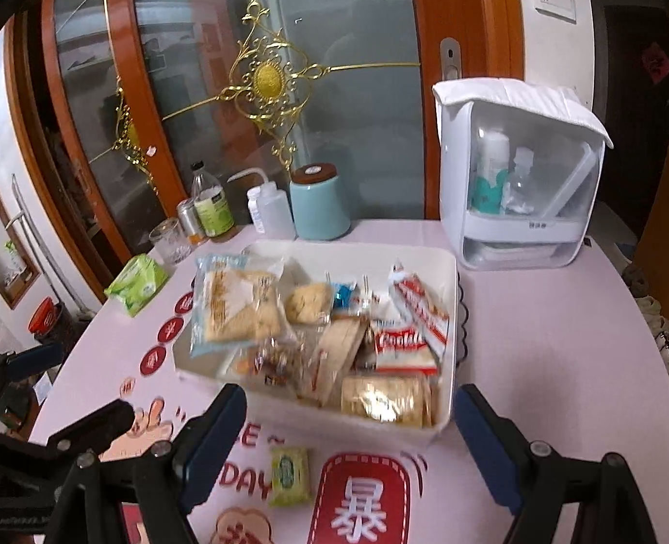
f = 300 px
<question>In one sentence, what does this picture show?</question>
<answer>Two black grippers are poised at a pink-covered table where a white bin of wrapped snacks sits among bottles and containers.</answer>
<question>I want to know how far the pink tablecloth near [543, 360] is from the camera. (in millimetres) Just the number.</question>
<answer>299</answer>
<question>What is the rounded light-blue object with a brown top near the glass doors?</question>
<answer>A lidded container</answer>
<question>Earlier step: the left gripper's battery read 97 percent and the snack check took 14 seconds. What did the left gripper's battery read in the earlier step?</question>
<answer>It read 97 percent.</answer>
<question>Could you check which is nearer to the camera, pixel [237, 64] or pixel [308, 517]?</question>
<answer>pixel [308, 517]</answer>
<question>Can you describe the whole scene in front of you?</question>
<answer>A table with a pink printed covering holds a white bin full of packaged snacks, with a small green packet lying in front of it. Behind the bin are bottles, a glass and a white storage box with a clear front, and wood-framed glass doors with gold ornaments stand in the background. Black gripper parts reach in from both lower sides.</answer>
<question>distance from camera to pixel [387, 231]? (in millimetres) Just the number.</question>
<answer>571</answer>
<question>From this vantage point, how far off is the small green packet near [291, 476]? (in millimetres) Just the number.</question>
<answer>238</answer>
